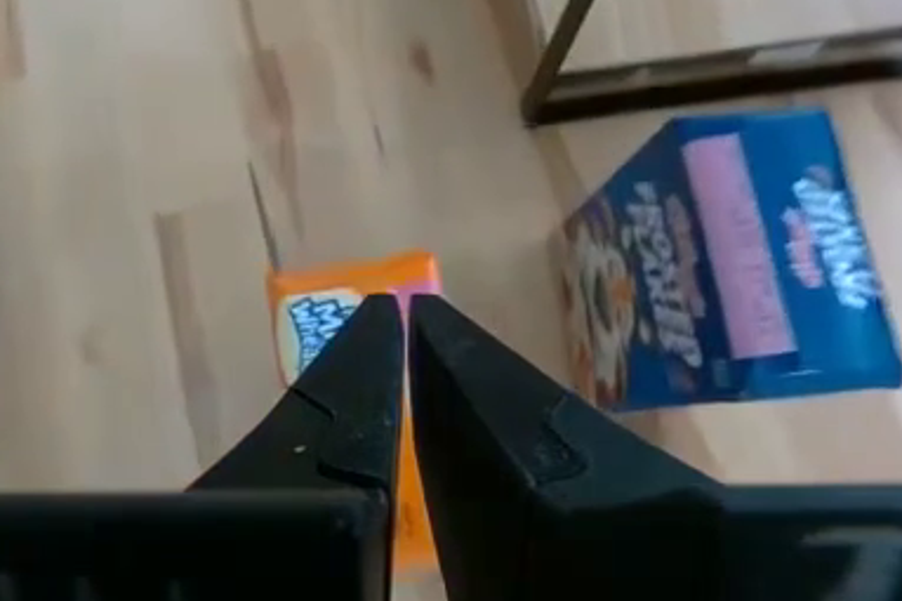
Operator: In camera terms, the target is the blue box located at <726, 267>: what left/right, up/down and forward/back move should the orange box located at <307, 319> make to get there? Round it.
Robot: Right 10 cm, up 1 cm and back 0 cm.
Operator: Does the blue box located at <726, 267> measure narrower than 9.1 cm? Return a boolean.
Robot: True
